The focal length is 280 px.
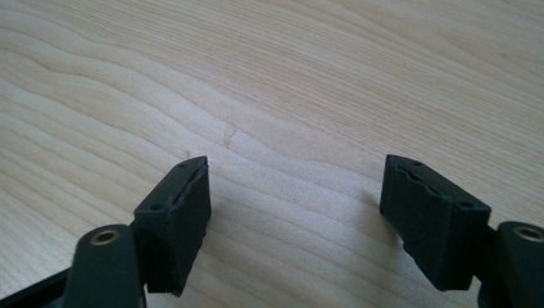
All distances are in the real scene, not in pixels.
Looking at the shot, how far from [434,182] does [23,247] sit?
14.0cm

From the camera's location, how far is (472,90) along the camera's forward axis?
0.464ft

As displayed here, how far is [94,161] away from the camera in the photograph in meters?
0.12

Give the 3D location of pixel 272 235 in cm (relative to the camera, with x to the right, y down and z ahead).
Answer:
(0.1, 3.1, 10.6)

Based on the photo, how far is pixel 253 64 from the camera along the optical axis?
0.489 ft

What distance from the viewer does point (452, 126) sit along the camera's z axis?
131mm

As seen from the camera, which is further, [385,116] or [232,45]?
[232,45]

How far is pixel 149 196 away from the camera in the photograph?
0.221ft

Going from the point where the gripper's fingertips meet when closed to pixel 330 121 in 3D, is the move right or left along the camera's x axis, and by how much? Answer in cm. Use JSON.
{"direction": "right", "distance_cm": 1.9}

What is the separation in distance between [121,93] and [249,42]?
7.3cm

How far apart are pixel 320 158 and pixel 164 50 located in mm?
105

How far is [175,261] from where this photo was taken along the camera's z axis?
6.4cm

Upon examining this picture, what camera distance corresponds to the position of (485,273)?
0.06m

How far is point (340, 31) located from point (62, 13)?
17.0 cm

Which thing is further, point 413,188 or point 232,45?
point 232,45

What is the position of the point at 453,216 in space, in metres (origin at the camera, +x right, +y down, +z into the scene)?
(0.041, 0.014, 0.062)

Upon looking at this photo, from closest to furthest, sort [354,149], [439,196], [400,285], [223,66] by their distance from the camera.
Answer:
1. [439,196]
2. [400,285]
3. [354,149]
4. [223,66]

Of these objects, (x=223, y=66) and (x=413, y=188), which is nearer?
(x=413, y=188)

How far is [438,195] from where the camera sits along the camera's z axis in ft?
0.22

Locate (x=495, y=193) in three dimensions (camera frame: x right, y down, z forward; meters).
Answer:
(0.093, 0.016, 0.114)

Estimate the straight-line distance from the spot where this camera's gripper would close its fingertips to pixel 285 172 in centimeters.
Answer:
0.7

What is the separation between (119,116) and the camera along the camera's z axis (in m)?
0.13

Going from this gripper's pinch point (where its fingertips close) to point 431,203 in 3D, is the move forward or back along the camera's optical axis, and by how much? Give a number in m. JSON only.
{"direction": "back", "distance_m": 0.043}

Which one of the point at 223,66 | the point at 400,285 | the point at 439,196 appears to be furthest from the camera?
the point at 223,66

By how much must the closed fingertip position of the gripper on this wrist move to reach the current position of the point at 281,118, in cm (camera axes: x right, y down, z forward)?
(-0.4, -2.5, 2.0)

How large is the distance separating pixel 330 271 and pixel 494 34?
17.0 cm

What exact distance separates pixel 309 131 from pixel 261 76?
4.2 centimetres
